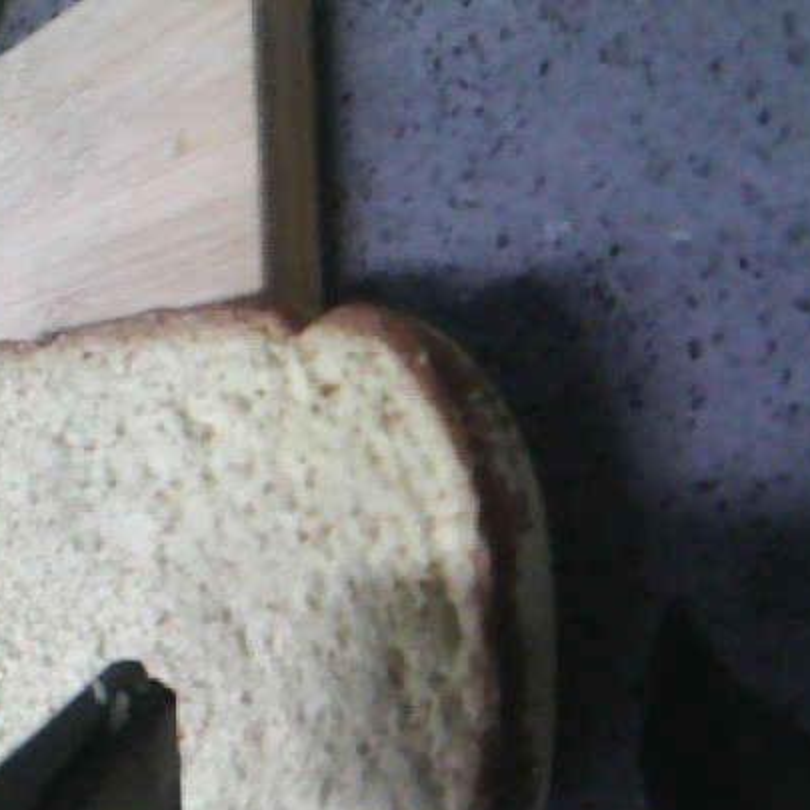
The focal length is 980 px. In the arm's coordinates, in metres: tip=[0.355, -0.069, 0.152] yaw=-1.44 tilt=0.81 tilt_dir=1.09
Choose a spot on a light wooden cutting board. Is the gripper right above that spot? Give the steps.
Light wooden cutting board: pixel (89, 179)
Where the gripper would land: (499, 703)
Gap right in the picture ≈ -0.114 m
Gap up in the picture ≈ 0.103 m
Picture right, in the arm's axes = (cos(yaw), sin(yaw)) = (cos(-1.44), sin(-1.44)) = (0.130, -0.991)
Picture up, in the arm's axes = (-sin(yaw), cos(yaw)) = (0.991, 0.130)
Move = gap right * picture right + gap up * picture up = -0.114 * (0.130, -0.991) + 0.103 * (0.991, 0.130) = (0.087, 0.126) m
Target = tip + move = (0.355, -0.069) + (0.087, 0.126) = (0.442, 0.057) m
Length of the move = sqrt(0.087^2 + 0.126^2) = 0.153 m
Lined up (within 0.02 m)? 0.153 >= 0.02, so no
